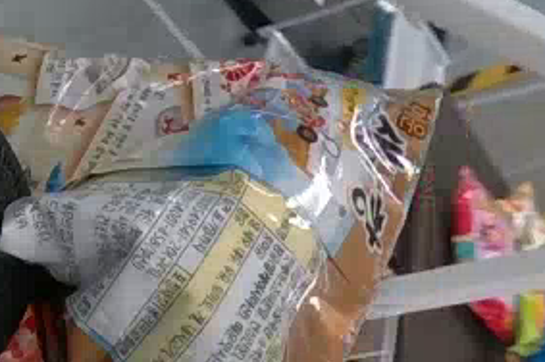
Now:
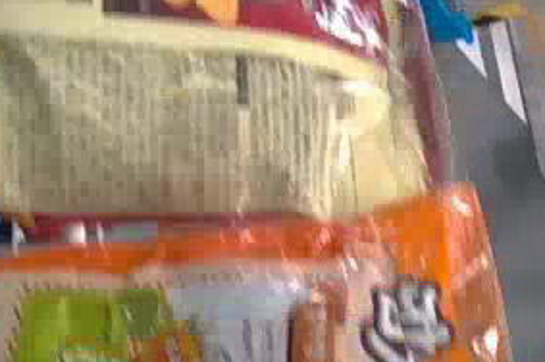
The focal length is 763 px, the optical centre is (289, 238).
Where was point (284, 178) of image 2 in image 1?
out of view
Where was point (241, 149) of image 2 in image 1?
out of view
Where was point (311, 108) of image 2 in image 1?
out of view
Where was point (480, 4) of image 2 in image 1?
out of view
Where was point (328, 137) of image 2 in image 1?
out of view
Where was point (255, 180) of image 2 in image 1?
out of view
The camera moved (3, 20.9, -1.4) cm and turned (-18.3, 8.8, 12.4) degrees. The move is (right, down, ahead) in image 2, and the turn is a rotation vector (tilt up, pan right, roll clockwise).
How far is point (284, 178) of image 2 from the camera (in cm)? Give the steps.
Match in image 1: out of view, so can't triangulate
Depth by eye ≈ 27.8 cm
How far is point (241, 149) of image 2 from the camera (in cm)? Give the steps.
Match in image 1: out of view, so can't triangulate
Depth by eye ≈ 27.4 cm
